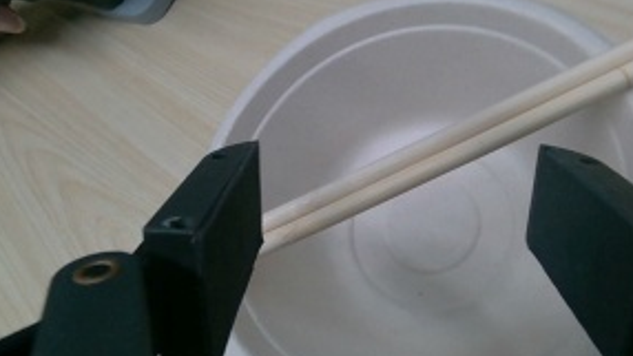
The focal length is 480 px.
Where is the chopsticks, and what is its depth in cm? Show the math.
Pixel: (499, 124)
Edges: (498, 104), (515, 140)
Apparent size = √((515 - 498)² + (140 - 104)²) = 40 px
True size ≈ 1.0 cm
Distance from the camera = focal length × true size / apparent size = 480 × 1.0 / 40 = 12.0 cm
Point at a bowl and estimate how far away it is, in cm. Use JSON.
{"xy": [412, 315], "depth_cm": 15.4}
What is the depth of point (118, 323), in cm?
5.5
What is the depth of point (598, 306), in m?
0.08
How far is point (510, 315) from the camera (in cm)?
14.3
